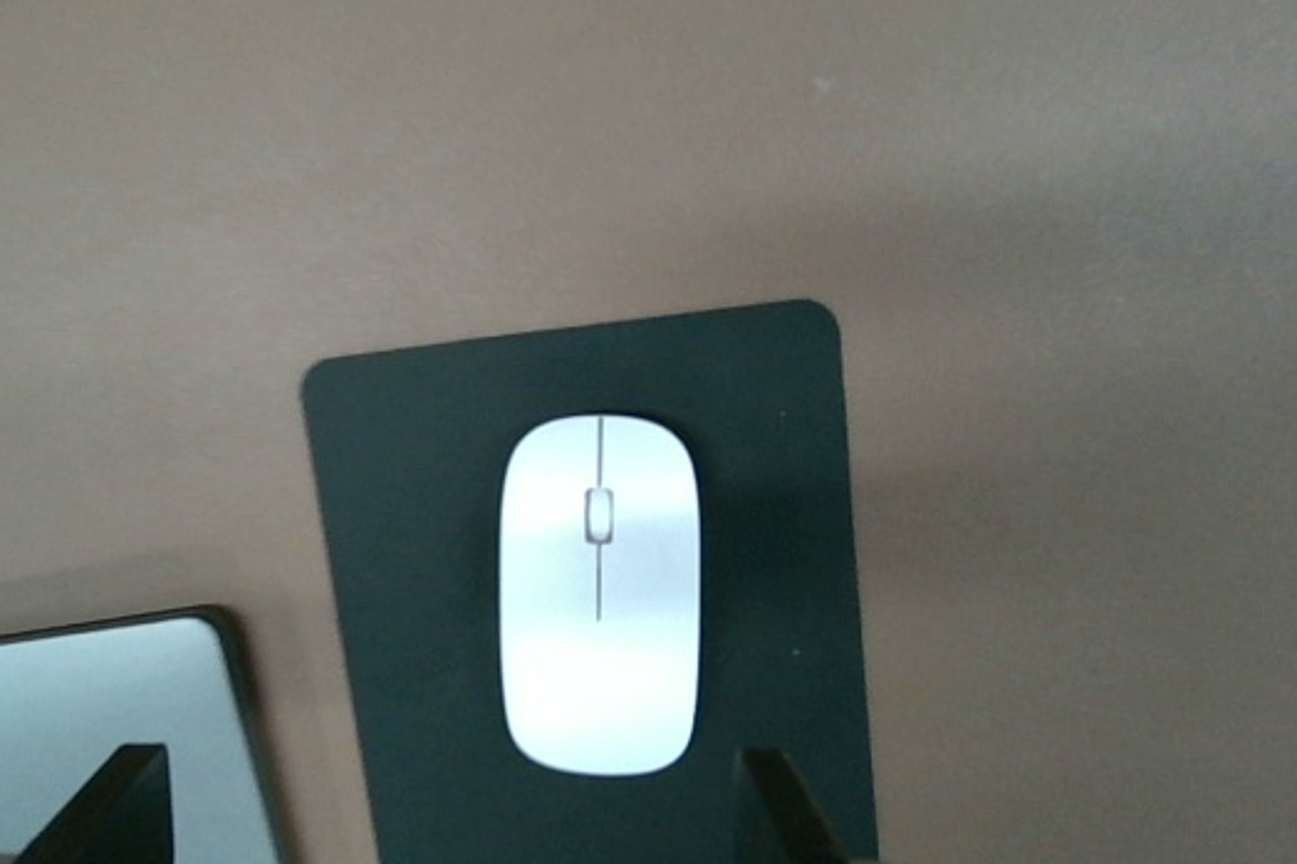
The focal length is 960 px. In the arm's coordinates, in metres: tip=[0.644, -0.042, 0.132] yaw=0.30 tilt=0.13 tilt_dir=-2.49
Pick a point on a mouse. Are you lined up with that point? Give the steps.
Mouse: pixel (600, 535)
Going straight down, the gripper lands at: (530, 587)
Offset right in the image ~ 0.021 m
Offset up in the image ~ 0.017 m
Image right, in the arm's axes = (cos(yaw), sin(yaw)) = (cos(0.30), sin(0.30)) = (0.955, 0.296)
Image up, in the arm's axes = (-sin(yaw), cos(yaw)) = (-0.296, 0.955)
Move = offset right * image right + offset up * image up = 0.021 * (0.955, 0.296) + 0.017 * (-0.296, 0.955) = (0.015, 0.022) m
New position = tip + move = (0.644, -0.042) + (0.015, 0.022) = (0.659, -0.020) m
Distance to move = sqrt(0.015**2 + 0.022**2) = 0.027 m
Lined up (within 0.02 m)? 0.027 >= 0.02, so no
